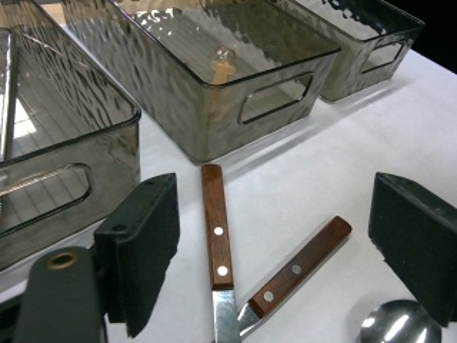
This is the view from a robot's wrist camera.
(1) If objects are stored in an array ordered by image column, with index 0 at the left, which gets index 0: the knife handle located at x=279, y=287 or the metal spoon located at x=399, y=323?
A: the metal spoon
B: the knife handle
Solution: B
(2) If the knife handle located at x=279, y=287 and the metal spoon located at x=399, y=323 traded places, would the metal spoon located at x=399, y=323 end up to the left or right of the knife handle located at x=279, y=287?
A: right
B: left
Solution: B
